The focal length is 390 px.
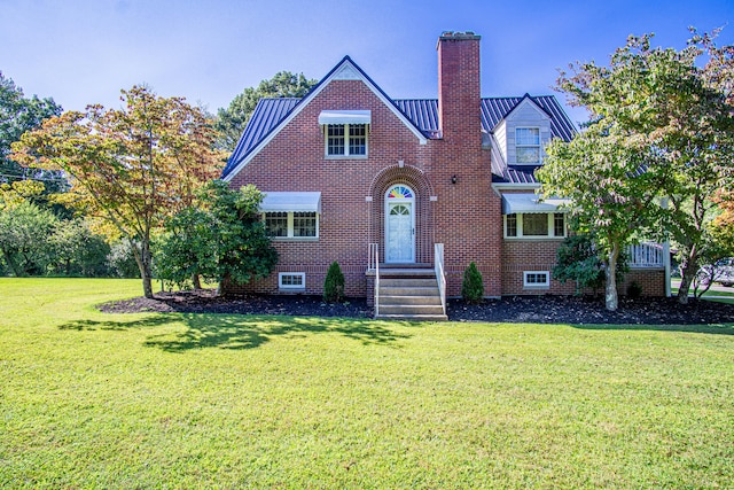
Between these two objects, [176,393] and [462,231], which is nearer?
[176,393]

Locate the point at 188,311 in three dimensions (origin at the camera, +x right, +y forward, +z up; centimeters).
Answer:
(-480, 1052, -179)

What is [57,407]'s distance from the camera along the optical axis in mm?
4355

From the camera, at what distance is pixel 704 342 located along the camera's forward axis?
768 centimetres

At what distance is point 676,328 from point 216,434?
10.1 m

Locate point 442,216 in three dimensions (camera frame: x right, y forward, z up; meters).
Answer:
(2.48, 12.91, 0.95)

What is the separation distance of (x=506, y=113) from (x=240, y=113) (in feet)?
97.2

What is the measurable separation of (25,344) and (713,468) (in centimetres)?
950

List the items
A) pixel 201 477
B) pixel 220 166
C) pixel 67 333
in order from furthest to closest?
pixel 220 166 > pixel 67 333 > pixel 201 477

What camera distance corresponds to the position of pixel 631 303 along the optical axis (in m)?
12.3

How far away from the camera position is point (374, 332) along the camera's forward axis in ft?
27.3

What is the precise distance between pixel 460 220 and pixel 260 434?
10270mm

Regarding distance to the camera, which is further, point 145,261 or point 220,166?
point 220,166

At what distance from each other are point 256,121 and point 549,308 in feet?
42.2

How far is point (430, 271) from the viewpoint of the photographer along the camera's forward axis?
11805mm

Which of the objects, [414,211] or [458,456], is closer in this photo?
[458,456]

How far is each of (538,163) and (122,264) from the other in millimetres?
23201

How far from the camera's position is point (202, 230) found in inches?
434

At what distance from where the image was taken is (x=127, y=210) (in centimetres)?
1209

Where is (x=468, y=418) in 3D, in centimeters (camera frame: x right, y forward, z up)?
(110, 423, -187)

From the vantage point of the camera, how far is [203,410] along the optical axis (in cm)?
435

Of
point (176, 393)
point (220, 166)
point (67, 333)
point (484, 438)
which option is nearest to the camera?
point (484, 438)

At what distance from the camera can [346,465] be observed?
3381 millimetres
